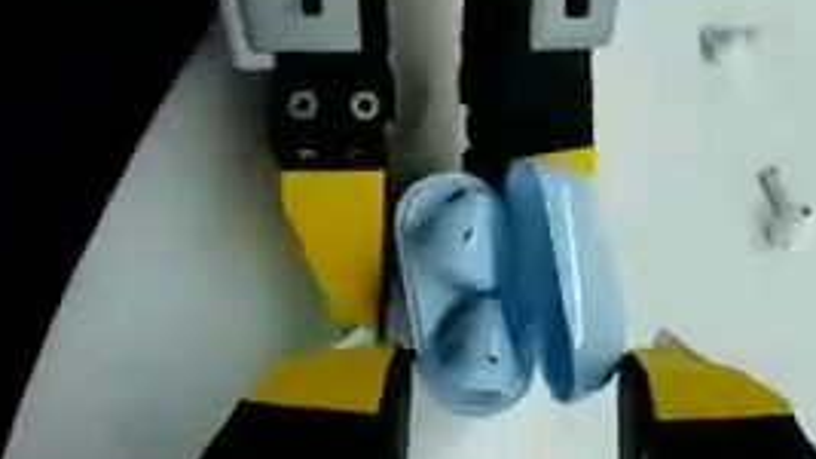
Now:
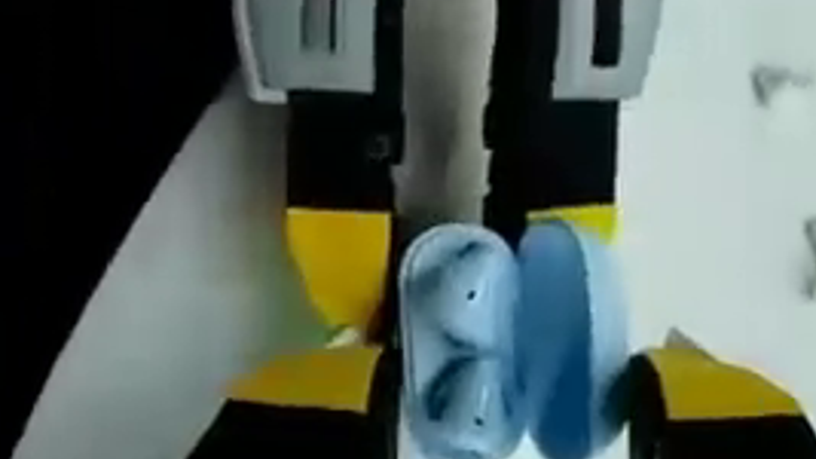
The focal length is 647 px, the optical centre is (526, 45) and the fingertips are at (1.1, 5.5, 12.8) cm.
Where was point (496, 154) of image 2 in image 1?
[472, 109]
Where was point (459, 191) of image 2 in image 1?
[437, 148]
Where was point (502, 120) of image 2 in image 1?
[478, 76]
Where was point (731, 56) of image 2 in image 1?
[683, 17]
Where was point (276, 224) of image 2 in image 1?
[268, 192]
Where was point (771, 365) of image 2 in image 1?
[755, 359]
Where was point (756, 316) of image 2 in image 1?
[724, 263]
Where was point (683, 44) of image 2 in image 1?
[637, 5]
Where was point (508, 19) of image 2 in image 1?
out of view
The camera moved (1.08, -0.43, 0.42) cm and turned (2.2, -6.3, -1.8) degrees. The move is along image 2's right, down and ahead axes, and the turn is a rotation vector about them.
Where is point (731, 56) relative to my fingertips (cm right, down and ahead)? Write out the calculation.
In image 1: (683, 17)
Lens distortion: too large to triangulate
Estimated depth ~ 23.7 cm
Right of the camera ~ 7.8 cm
Down from the camera ~ 0.4 cm
From the fingertips = (right, down, depth) - fingertips = (7.8, 0.4, 23.7) - (1.1, 5.5, 12.8) = (6.7, -5.1, 10.9) cm
Is that point where the fingertips would close? no
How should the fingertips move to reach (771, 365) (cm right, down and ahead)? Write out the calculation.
In image 1: (755, 359)
Lens distortion: too large to triangulate
Estimated depth ~ 17.7 cm
Right of the camera ~ 7.8 cm
Down from the camera ~ 10.2 cm
From the fingertips = (right, down, depth) - fingertips = (7.8, 10.2, 17.7) - (1.1, 5.5, 12.8) = (6.7, 4.7, 4.9) cm
Is that point where the fingertips would close? no
